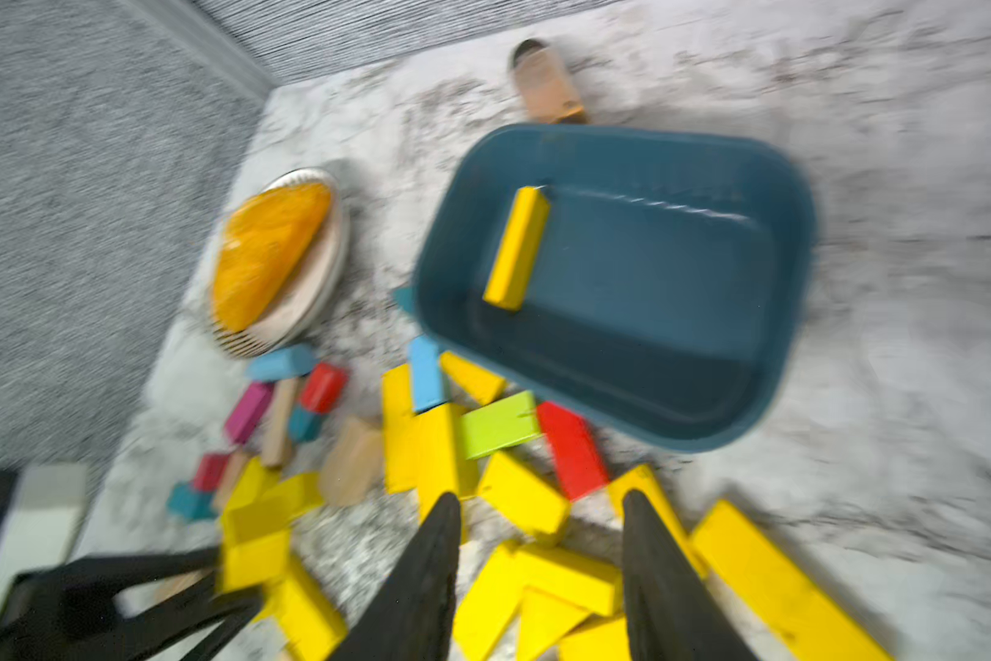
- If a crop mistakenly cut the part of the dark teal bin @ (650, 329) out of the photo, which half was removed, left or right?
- right
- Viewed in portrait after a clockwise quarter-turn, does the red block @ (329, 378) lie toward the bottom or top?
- top
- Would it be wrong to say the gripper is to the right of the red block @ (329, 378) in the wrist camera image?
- no
